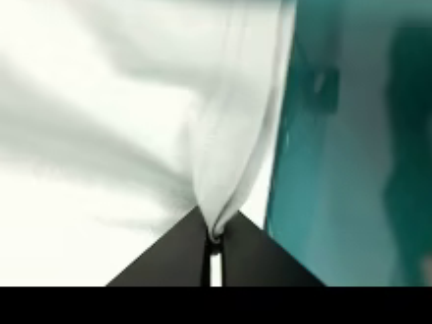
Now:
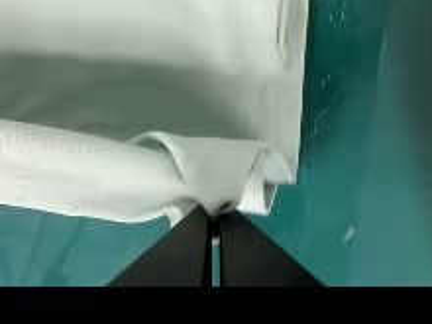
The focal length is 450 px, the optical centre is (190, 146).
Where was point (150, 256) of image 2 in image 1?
on the gripper
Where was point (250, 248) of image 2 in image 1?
on the gripper
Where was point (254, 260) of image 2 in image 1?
on the gripper
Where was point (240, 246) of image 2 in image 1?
on the gripper
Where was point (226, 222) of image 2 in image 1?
on the gripper
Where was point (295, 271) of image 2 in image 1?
on the gripper
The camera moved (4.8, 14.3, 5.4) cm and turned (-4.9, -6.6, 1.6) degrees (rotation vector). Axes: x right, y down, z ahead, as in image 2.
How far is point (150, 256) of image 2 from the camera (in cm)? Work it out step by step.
Match in image 1: it moves with the camera, so can't triangulate
Estimated depth ≈ 11.8 cm
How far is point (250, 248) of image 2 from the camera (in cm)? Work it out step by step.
Match in image 1: it moves with the camera, so can't triangulate
Estimated depth ≈ 12.6 cm
